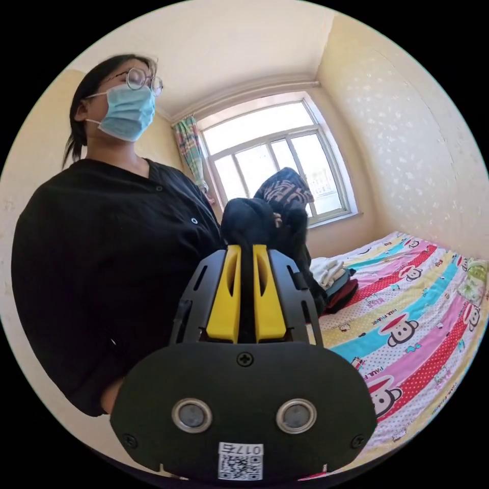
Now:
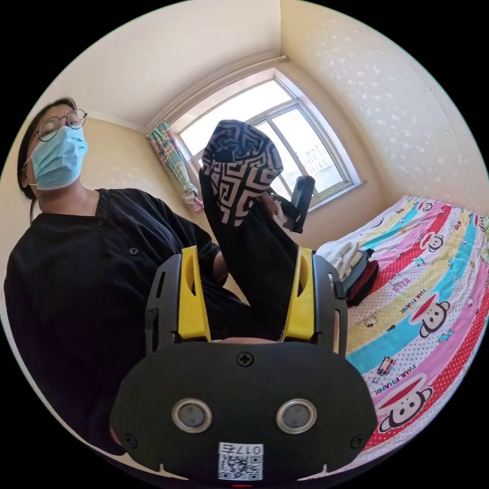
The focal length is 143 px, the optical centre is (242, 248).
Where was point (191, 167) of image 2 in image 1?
[207, 165]
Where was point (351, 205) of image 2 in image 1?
[344, 231]
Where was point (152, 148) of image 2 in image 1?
[174, 138]
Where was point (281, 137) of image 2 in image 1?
[295, 156]
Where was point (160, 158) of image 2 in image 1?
[180, 149]
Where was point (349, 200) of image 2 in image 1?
[344, 226]
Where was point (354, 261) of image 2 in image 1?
[337, 275]
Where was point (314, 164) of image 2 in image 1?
[318, 187]
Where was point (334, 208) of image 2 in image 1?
[329, 231]
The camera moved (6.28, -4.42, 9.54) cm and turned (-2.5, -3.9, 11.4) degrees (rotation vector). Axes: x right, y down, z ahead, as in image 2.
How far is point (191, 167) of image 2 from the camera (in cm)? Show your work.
Match in image 1: (207, 165)
Lens distortion: too large to triangulate
Depth: about 140.2 cm
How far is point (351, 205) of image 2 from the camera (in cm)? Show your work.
Match in image 1: (344, 231)
Lens distortion: too large to triangulate
Depth: about 115.3 cm
